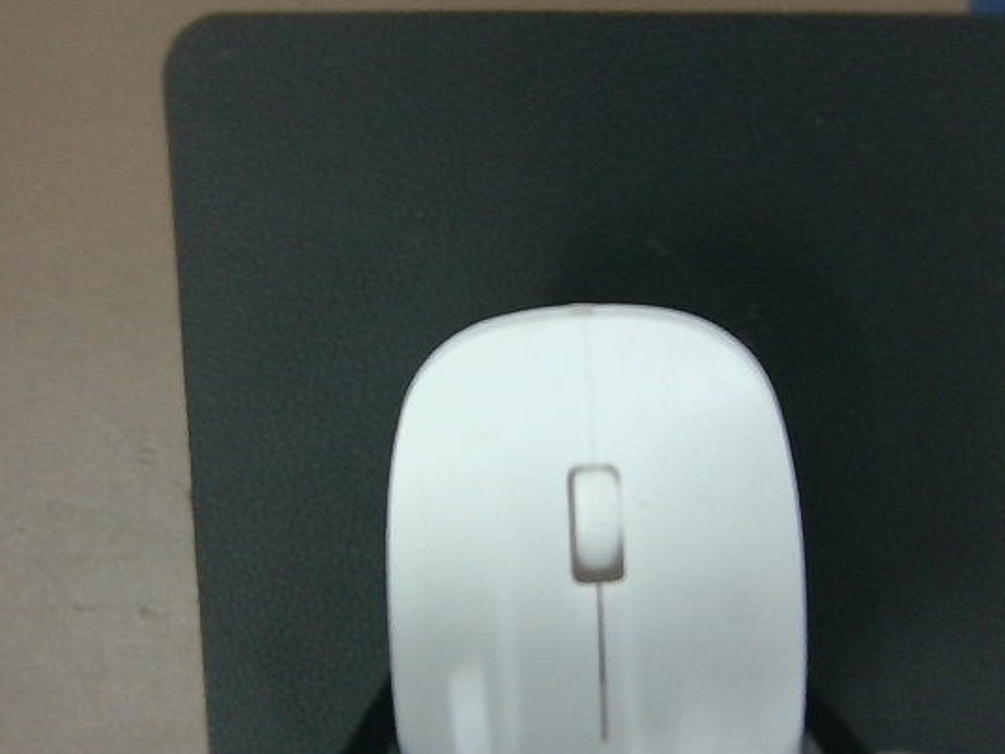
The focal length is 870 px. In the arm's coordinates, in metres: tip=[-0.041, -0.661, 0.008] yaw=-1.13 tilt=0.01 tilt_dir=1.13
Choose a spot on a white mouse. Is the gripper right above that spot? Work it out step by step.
White mouse: at (596, 637)
Going straight down, the gripper lands at: (588, 704)
Error right in the picture ≈ 0.000 m
Error up in the picture ≈ 0.025 m
Picture right, in the arm's axes = (cos(yaw), sin(yaw)) = (cos(-1.13), sin(-1.13)) = (0.427, -0.904)
Picture up, in the arm's axes = (-sin(yaw), cos(yaw)) = (0.904, 0.427)
Move = error right × picture right + error up × picture up = 0.000 × (0.427, -0.904) + 0.025 × (0.904, 0.427) = (0.023, 0.011) m
Target = tip + move = (-0.041, -0.661) + (0.023, 0.011) = (-0.018, -0.650) m
Distance to move = √(0.023² + 0.011²) = 0.025 m
Lined up (within 0.02 m)? 0.025 ≥ 0.02, so no
